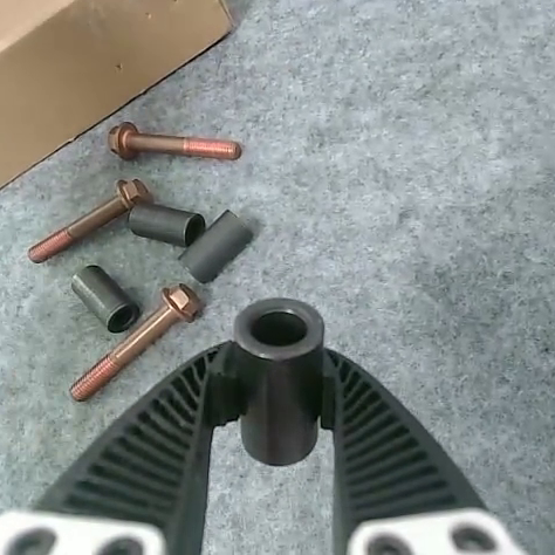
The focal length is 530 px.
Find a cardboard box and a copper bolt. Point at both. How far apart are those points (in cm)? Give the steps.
Cardboard box: pixel (31, 68), depth ≈ 26.5 cm
Copper bolt: pixel (182, 306), depth ≈ 24.3 cm
Gap across the image ≈ 14.3 cm
Depth gap = 26.5 - 24.3 = 2.2 cm
Straight-line distance = √(gap across the image² + depth gap²) = √(14.3² + 2.2²) = 14.5 cm
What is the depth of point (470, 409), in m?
0.207
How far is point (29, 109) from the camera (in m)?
0.282
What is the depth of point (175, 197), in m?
0.284
